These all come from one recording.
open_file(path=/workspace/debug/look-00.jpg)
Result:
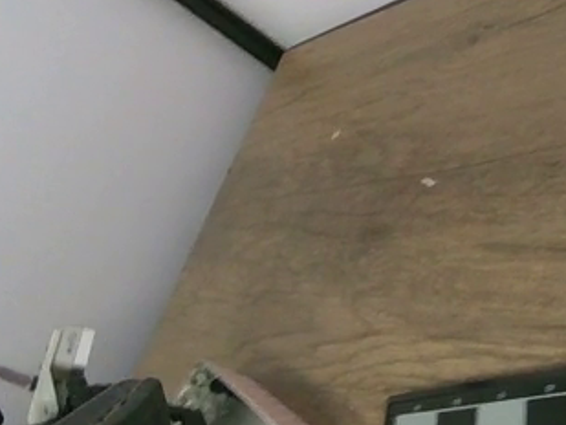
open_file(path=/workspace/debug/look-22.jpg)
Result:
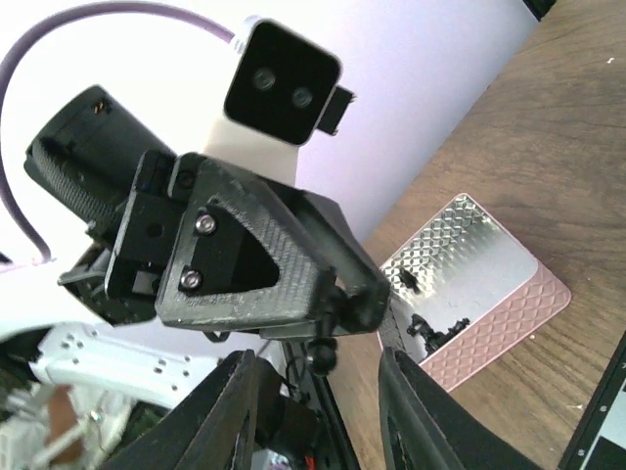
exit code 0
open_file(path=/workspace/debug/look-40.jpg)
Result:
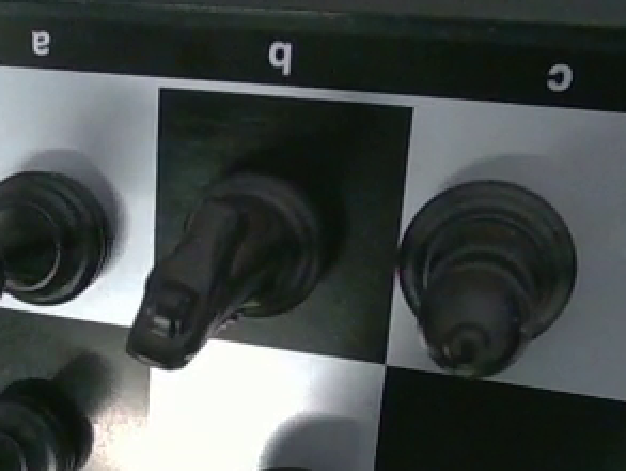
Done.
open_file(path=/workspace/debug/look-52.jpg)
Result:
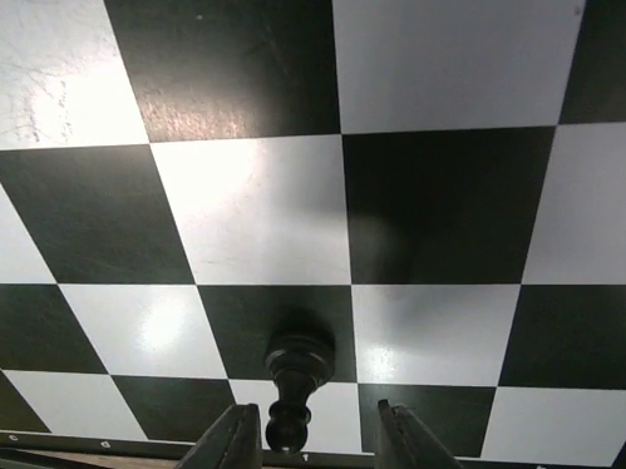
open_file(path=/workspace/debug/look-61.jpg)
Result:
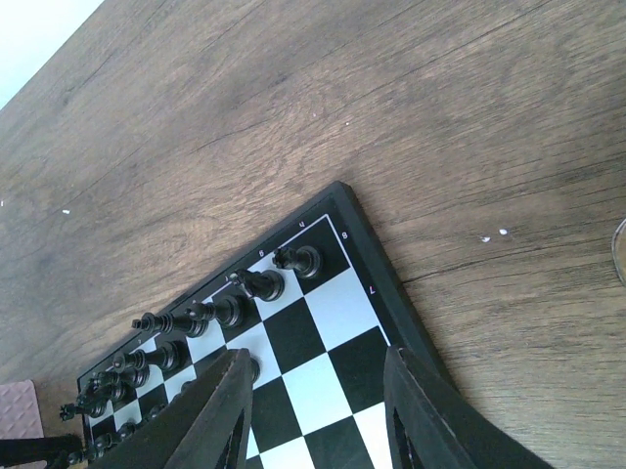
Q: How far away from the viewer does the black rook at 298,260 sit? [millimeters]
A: 190 mm
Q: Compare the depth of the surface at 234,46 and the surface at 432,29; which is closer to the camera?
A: The surface at 432,29
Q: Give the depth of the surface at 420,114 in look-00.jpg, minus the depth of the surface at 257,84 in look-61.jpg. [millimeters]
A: 337 mm
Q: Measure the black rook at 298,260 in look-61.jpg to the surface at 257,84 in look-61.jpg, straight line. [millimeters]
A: 153 mm
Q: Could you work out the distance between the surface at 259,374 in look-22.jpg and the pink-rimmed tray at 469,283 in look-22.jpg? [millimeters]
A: 257 mm
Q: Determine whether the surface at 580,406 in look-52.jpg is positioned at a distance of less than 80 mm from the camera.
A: No
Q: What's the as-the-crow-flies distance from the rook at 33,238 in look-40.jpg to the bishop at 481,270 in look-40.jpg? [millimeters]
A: 56 mm
